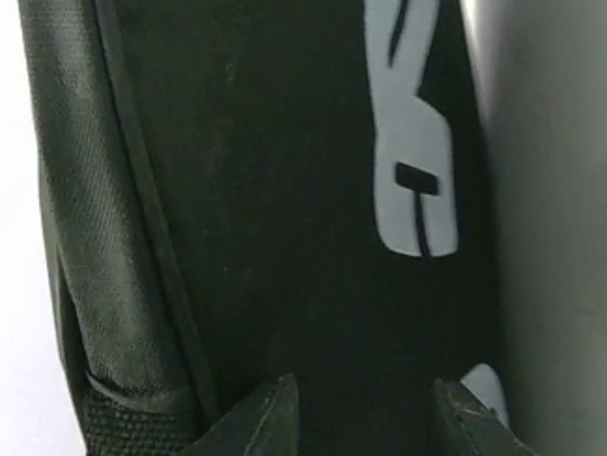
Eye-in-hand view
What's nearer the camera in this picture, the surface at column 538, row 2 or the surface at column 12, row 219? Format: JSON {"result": "surface at column 538, row 2"}
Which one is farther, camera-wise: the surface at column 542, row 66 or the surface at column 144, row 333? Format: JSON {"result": "surface at column 542, row 66"}
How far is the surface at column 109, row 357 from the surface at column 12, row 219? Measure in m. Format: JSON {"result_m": 0.582}
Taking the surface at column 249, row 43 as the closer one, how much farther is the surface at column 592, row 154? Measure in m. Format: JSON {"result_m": 0.067}
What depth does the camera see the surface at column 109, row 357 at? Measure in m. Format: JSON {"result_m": 0.138}
